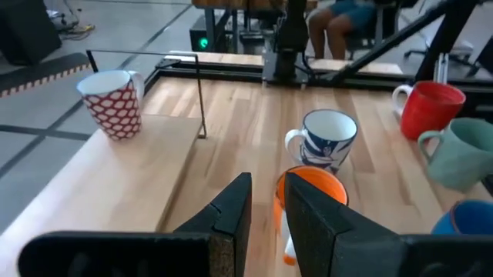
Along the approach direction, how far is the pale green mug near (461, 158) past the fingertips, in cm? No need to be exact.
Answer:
Approx. 26 cm.
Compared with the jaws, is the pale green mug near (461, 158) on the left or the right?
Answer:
Hmm, right.
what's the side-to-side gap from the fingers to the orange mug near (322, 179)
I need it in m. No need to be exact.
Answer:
I'd say 0.09 m right.
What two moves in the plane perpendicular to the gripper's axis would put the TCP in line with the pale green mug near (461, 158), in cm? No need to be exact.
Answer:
The gripper should go 33 cm right and 10 cm down.
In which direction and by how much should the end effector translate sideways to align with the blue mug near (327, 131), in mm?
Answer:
Approximately 121 mm right.
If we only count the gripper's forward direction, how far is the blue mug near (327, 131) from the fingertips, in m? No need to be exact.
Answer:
Approximately 0.30 m.
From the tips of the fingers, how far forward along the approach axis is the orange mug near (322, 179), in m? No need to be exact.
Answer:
The orange mug near (322, 179): 0.20 m.
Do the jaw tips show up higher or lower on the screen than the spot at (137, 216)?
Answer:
The jaw tips are higher in the picture.
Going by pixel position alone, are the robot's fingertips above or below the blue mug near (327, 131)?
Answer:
In the image, the robot's fingertips are below the blue mug near (327, 131).
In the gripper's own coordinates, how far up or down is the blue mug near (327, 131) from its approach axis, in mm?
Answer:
In gripper coordinates, the vertical correction needed to align with the blue mug near (327, 131) is 72 mm down.
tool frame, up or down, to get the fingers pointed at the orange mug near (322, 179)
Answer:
In the tool frame, pointing straight at the orange mug near (322, 179) requires the gripper to move down.
